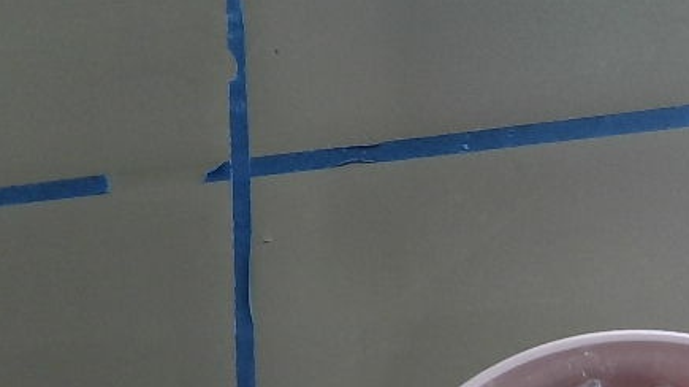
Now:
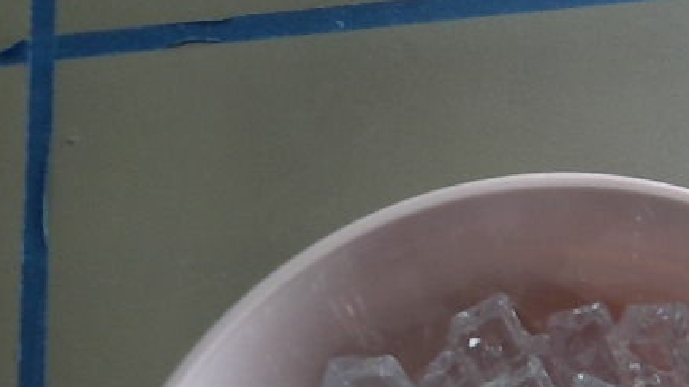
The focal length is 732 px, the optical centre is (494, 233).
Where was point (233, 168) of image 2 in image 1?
[387, 262]
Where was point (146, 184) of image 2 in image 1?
[323, 274]
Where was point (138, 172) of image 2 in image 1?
[316, 265]
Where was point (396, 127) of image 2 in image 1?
[510, 230]
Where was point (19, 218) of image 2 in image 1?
[231, 299]
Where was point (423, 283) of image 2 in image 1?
[541, 381]
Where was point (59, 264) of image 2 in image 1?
[262, 334]
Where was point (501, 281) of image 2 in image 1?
[596, 372]
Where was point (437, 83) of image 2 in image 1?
[542, 194]
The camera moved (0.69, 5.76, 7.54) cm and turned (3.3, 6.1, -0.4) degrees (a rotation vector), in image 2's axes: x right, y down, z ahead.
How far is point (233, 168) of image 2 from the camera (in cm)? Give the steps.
In image 1: (387, 262)
Lens distortion: small
Corrected for the turn = (387, 262) rotated by (-3.3, -6.1, 0.4) degrees = (305, 304)
Shift in y = 304 - 168 = 136 px
Pixels from centre = 304 - 233 = 71 px
Depth = (focal length × move down - pixels from centre × move ahead) / shift = (732 × 5.76 - 71 × 7.54) / 136 = (4216.32 - 535.34) / 136 = 3680.98 / 136 = 27.1 cm
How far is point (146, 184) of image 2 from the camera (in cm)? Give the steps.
In image 1: (323, 274)
Lens distortion: small
Corrected for the turn = (323, 274) rotated by (-3.3, -6.1, 0.4) degrees = (237, 317)
Shift in y = 317 - 184 = 133 px
Pixels from centre = 317 - 233 = 84 px
Depth = (focal length × move down - pixels from centre × move ahead) / shift = (732 × 5.76 - 84 × 7.54) / 133 = (4216.32 - 633.36) / 133 = 3582.96 / 133 = 26.9 cm
